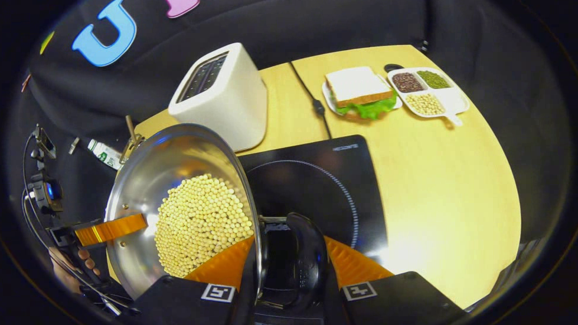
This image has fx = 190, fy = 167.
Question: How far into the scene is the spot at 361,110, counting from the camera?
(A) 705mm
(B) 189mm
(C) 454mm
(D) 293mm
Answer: D

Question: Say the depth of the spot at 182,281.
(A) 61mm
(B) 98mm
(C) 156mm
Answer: A

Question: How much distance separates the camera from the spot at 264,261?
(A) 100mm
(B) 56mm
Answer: A

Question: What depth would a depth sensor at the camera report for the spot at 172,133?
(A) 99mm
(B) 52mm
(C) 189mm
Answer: C

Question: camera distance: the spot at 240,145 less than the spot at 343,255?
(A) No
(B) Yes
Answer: A

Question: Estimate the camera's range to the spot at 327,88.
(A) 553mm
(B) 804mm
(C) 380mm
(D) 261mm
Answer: C

